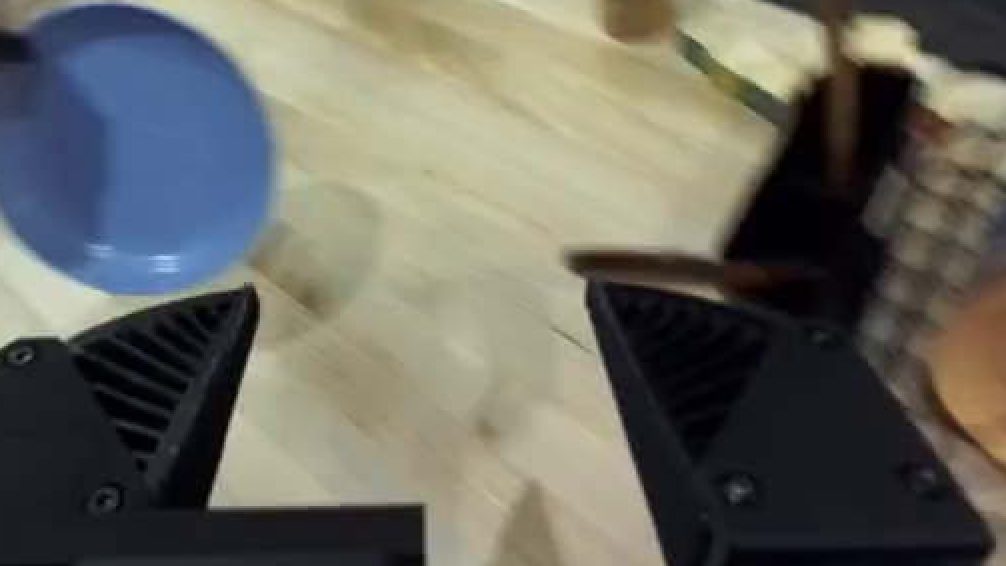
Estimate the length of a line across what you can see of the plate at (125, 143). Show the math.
Real span ≈ 16.8 cm
Edge pixels: (34, 254), (219, 49)
Span in the image = √((219 − 34)² + (254 − 49)²) = 276 px
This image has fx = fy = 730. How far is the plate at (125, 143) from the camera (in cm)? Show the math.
Distance = focal length × real span ÷ span in the image = 730 × 16.8 ÷ 276 = 44.4 cm
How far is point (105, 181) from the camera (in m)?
0.46
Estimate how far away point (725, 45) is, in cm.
54.1
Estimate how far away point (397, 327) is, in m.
0.54
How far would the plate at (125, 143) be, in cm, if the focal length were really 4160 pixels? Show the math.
Distance = focal length × real span ÷ span in the image = 4160 × 16.8 ÷ 276 = 253.2 cm
